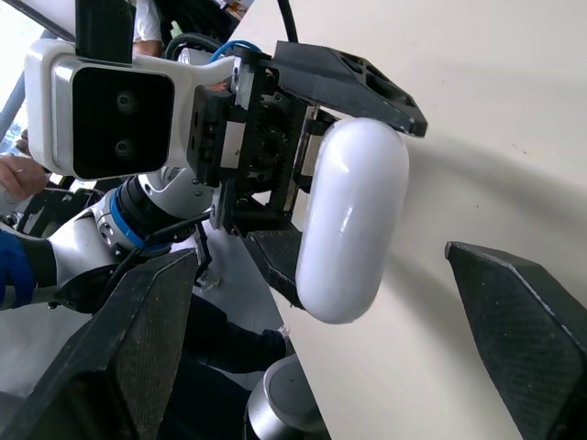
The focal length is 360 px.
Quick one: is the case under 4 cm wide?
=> yes
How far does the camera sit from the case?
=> About 7.7 cm from the camera.
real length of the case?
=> About 4.9 cm.
